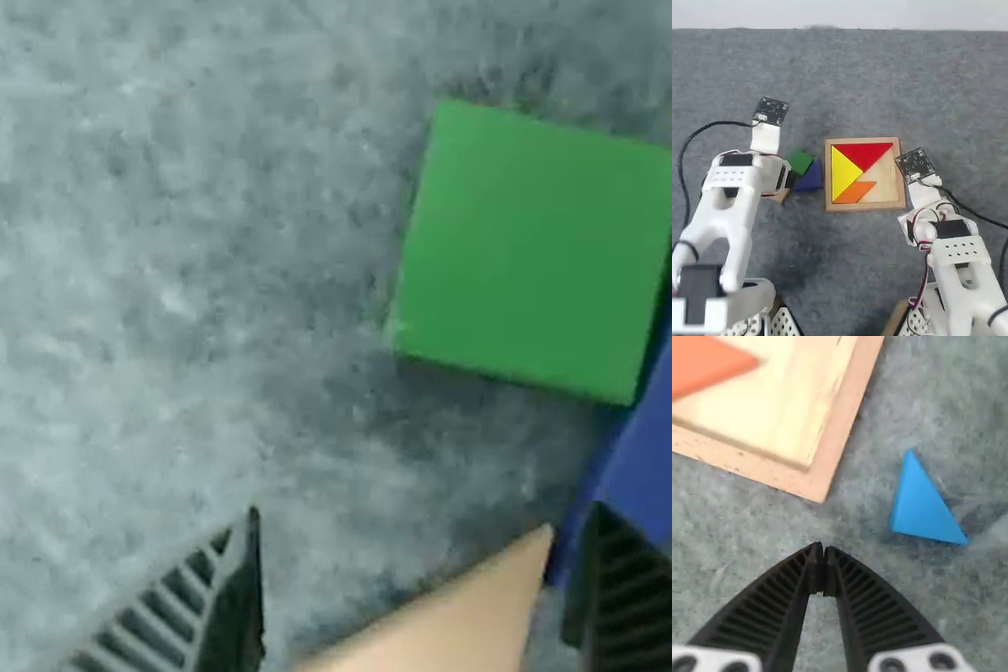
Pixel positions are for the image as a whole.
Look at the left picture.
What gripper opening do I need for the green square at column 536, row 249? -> around 4 cm
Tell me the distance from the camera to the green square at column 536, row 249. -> around 13 cm
